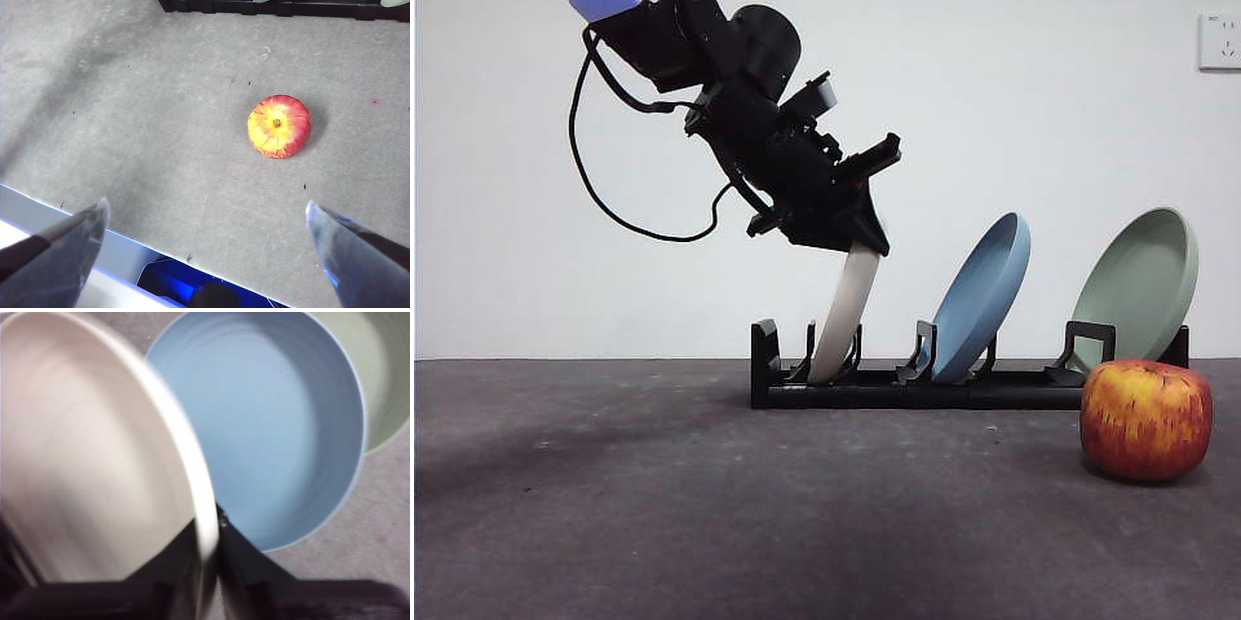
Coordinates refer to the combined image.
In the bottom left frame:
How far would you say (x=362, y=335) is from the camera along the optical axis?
1.016 feet

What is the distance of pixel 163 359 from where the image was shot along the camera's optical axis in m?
0.255

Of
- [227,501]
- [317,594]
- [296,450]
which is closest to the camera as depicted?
[317,594]

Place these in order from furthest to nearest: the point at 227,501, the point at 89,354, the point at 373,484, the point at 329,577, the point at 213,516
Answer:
1. the point at 373,484
2. the point at 329,577
3. the point at 227,501
4. the point at 89,354
5. the point at 213,516

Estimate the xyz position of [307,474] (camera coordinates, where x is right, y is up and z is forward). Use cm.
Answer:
(7.3, -0.6, 22.0)

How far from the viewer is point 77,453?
0.175 m

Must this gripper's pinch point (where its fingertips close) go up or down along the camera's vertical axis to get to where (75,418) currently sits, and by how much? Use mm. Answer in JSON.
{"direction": "up", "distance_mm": 55}

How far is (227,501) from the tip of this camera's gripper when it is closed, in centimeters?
11.6

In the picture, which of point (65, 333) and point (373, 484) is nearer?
point (65, 333)

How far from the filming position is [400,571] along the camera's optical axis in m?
0.326

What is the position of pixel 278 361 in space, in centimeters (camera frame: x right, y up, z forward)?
(5.3, 8.1, 22.5)

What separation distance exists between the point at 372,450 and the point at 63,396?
0.960 ft

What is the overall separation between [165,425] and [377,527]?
32.3cm

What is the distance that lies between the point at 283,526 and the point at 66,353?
18.8cm

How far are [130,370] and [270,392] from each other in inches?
4.94

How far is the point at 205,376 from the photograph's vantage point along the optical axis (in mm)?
249

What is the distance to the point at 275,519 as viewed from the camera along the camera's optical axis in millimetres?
233

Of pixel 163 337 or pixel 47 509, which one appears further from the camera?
pixel 163 337

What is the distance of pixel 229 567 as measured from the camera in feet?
0.324

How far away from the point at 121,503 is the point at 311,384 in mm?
155

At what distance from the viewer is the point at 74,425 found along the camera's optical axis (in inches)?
6.82

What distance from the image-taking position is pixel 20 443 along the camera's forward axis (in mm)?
198

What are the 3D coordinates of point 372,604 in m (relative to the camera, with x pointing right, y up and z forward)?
(0.029, -0.025, 0.052)

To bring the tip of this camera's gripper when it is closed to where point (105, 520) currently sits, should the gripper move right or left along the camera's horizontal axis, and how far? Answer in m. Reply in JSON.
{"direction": "left", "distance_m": 0.060}

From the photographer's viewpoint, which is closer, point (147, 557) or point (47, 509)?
point (147, 557)

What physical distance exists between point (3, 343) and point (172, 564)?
166 millimetres

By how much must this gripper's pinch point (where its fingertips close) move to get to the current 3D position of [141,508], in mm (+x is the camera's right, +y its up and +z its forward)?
(-36, 4, 22)
